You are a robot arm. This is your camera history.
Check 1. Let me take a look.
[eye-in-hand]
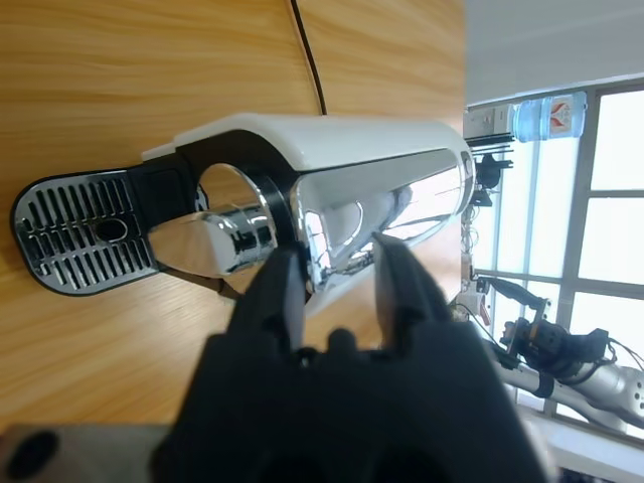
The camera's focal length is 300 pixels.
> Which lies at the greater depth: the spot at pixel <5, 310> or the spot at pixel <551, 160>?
spot at pixel <551, 160>
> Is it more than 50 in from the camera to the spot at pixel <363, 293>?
No
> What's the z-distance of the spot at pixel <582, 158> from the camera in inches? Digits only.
70
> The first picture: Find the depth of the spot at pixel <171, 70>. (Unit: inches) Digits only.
10
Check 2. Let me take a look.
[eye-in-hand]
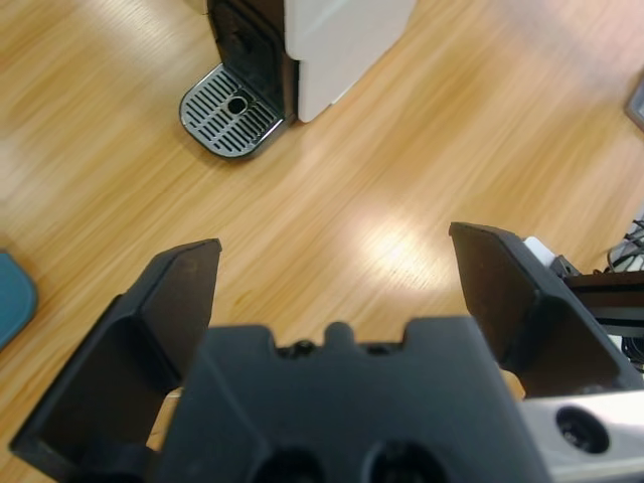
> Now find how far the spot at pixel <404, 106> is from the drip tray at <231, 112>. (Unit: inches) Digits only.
8
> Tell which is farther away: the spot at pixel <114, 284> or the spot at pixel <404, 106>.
spot at pixel <404, 106>
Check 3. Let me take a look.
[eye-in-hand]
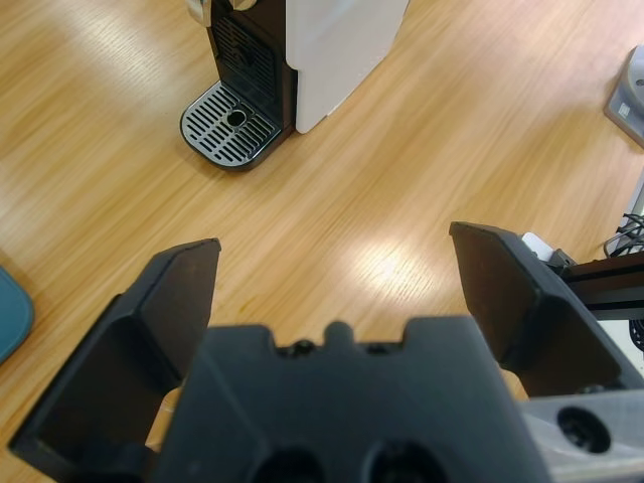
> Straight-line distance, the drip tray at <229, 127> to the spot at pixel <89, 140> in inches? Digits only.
6
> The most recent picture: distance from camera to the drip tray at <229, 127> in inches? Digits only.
12
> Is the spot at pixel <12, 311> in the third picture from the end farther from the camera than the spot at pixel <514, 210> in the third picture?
No
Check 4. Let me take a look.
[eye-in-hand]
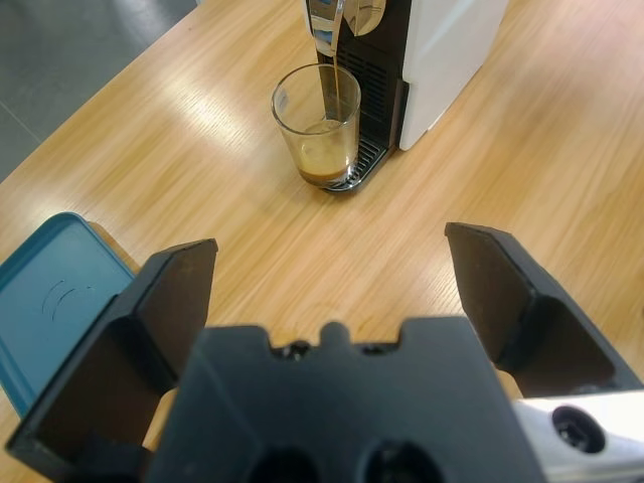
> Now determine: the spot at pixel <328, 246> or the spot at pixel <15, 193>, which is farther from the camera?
spot at pixel <15, 193>
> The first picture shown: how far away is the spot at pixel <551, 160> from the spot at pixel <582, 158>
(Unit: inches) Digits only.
6
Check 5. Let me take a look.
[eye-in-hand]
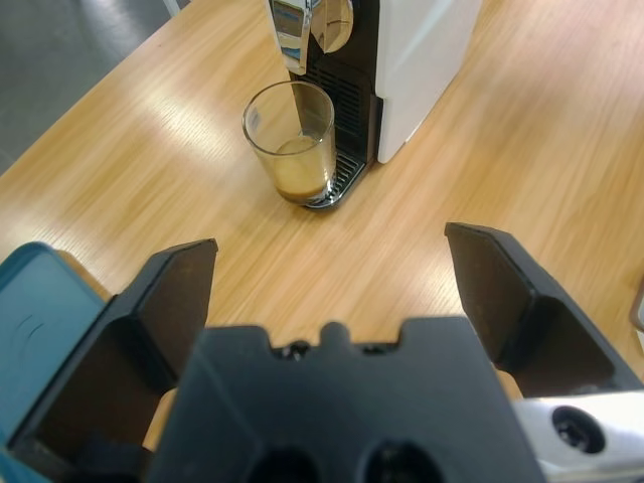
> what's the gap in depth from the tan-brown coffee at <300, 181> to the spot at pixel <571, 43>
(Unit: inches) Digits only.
4
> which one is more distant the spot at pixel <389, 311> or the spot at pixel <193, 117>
spot at pixel <193, 117>
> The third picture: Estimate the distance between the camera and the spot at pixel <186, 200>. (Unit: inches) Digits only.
12
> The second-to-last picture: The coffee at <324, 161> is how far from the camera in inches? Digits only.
11
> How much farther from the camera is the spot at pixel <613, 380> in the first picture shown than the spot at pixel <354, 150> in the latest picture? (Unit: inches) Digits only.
3
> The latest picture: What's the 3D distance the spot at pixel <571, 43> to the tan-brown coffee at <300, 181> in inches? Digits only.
16
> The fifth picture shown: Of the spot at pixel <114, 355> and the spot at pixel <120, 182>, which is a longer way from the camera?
spot at pixel <120, 182>
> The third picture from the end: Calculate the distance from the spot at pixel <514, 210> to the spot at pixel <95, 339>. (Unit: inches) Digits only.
16
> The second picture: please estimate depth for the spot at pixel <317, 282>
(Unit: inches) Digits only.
12
